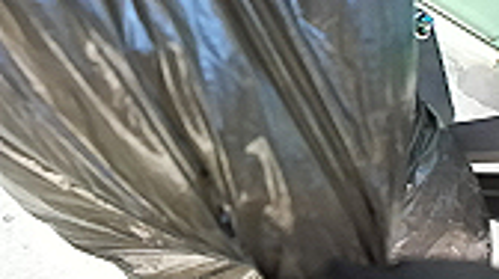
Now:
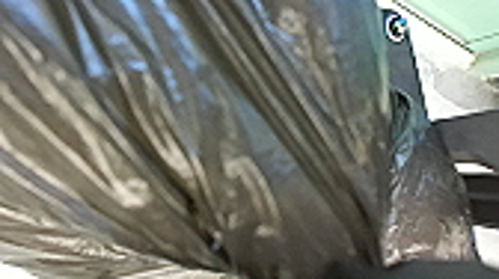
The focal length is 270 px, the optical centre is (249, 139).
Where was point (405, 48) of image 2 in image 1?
[431, 47]
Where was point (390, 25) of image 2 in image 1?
[417, 22]
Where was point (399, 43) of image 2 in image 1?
[425, 42]
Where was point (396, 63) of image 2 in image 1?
[422, 63]
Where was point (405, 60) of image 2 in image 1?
[431, 59]
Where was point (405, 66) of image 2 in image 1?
[431, 65]
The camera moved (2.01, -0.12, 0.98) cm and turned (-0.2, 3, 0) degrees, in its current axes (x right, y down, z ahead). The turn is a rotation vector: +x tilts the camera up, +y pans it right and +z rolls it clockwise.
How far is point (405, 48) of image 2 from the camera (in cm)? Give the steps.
In image 1: (431, 47)
Lens distortion: small
Without the rotation = (431, 47) rotated by (0.2, -3, 0) degrees = (411, 49)
Parallax in x = 411 − 405 = 6 px, too small to triangulate
Estimated depth ≈ 57.4 cm
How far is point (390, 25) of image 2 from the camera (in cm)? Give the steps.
In image 1: (417, 22)
Lens distortion: small
Without the rotation = (417, 22) rotated by (0.2, -3, 0) degrees = (398, 24)
Parallax in x = 398 − 390 = 8 px, too small to triangulate
Estimated depth ≈ 56.8 cm
